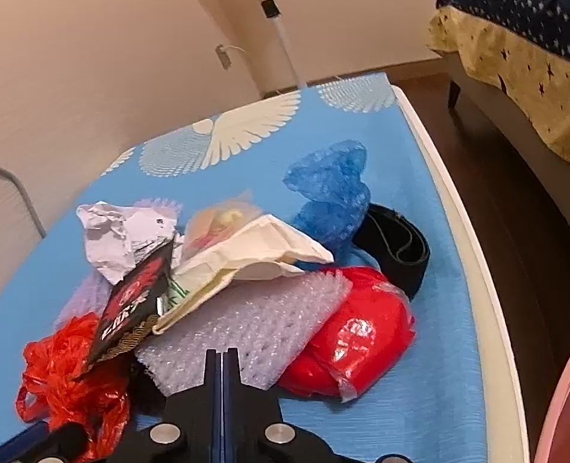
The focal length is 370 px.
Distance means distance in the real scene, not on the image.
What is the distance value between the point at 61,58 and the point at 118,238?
0.455 m

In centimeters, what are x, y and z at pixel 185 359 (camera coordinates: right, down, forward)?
(-3.7, 4.8, 13.1)

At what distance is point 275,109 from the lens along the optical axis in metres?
0.492

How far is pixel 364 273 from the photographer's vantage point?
18.7 cm

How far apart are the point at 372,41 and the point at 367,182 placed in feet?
4.244

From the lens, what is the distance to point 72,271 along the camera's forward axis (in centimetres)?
33.2

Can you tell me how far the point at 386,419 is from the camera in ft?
0.475

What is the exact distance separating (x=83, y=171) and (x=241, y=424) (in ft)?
1.788

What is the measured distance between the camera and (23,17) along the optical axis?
15.72 inches

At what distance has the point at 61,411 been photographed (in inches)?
5.89

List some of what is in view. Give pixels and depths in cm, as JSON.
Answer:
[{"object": "white foam netting", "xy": [251, 319], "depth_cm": 14.1}]

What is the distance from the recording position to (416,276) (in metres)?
0.186

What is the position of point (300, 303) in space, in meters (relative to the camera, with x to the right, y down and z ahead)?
(0.006, 0.028, 0.146)

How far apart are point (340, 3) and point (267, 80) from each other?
0.457m

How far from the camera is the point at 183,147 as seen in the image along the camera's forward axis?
50.8cm

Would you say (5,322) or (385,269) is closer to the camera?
(385,269)

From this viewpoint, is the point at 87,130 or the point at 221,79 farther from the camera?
the point at 221,79

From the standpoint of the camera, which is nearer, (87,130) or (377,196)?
(377,196)
